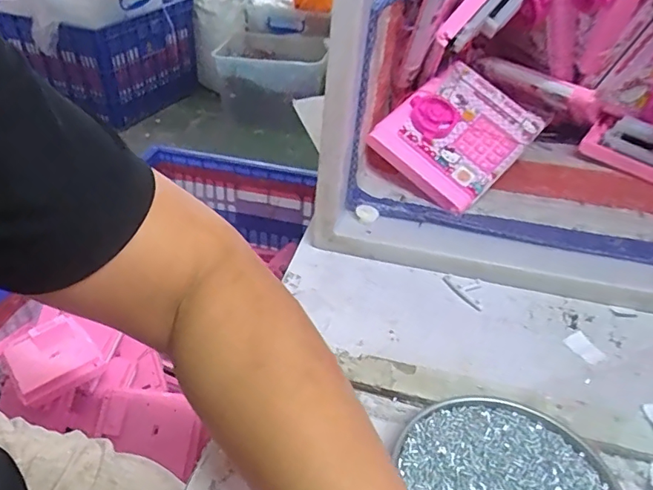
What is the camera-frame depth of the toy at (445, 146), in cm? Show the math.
Opposite edges: (494, 86), (412, 183)
Physical span across the line of sight ~ 13.9 cm
Apparent span = sqrt((494 - 412)**2 + (183 - 86)**2) = 127 px
Focal length ~ 510 px
Distance from the camera = focal length * physical span / apparent span = 510 * 13.9 / 127 = 55.8 cm
